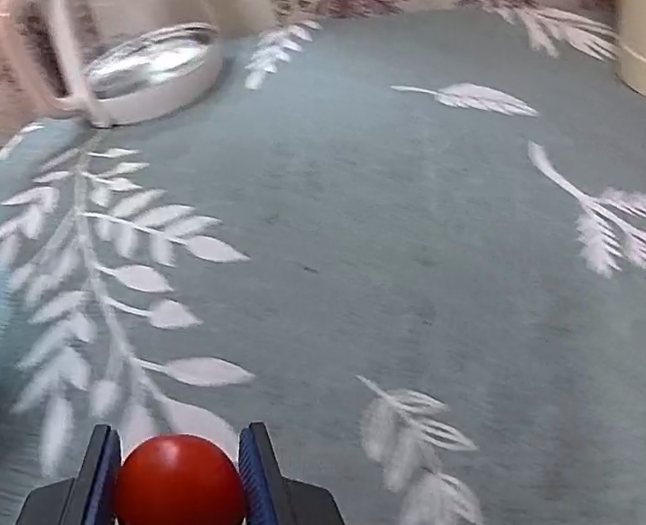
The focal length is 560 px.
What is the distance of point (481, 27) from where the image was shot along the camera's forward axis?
1.608 ft

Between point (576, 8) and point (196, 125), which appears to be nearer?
point (196, 125)

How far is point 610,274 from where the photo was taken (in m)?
0.25

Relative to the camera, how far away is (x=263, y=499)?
0.291ft

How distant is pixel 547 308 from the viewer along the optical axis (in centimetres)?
24.1

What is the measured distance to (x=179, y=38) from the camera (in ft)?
1.64

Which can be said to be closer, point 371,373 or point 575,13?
point 371,373

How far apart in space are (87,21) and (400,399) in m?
0.42

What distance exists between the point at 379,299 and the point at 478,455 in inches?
3.63

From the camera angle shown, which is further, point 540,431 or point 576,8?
point 576,8

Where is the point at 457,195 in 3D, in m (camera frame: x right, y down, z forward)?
(0.078, -0.038, 0.310)

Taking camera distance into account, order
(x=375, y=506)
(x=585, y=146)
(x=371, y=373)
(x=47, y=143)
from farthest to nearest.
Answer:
(x=47, y=143) > (x=585, y=146) > (x=371, y=373) > (x=375, y=506)

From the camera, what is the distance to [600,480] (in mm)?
177

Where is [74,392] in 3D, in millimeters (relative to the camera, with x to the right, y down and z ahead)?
(-118, 63, 243)

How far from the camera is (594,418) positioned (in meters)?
0.20

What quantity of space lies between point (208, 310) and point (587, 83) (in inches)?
13.49

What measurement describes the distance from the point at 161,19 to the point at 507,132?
13.08 inches

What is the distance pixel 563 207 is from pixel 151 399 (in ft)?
0.78

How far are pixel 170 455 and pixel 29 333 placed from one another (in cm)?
22.7

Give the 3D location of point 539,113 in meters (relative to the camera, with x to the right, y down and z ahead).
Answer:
(0.156, -0.103, 0.361)

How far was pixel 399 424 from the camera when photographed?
210 mm

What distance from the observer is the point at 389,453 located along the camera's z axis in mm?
201

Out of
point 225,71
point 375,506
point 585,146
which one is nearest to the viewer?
point 375,506
